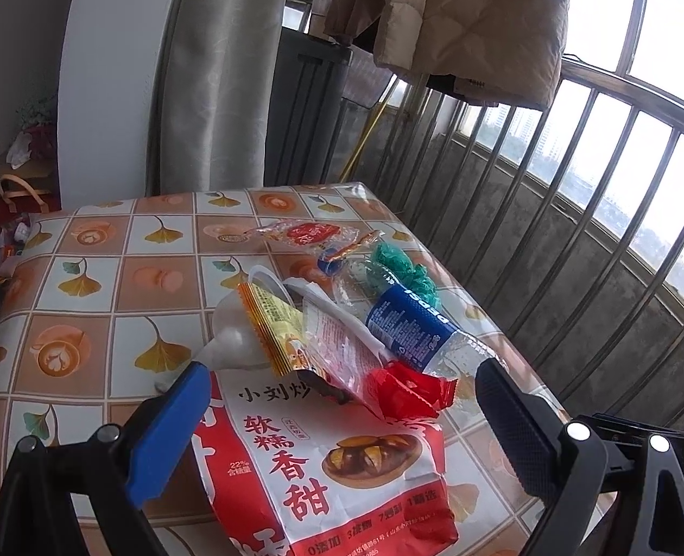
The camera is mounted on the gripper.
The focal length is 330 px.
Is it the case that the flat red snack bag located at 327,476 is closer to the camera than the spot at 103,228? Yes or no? Yes.
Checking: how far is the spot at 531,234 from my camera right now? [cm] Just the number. 97.5
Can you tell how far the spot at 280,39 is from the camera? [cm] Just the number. 71.6
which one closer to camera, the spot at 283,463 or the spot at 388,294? spot at 283,463
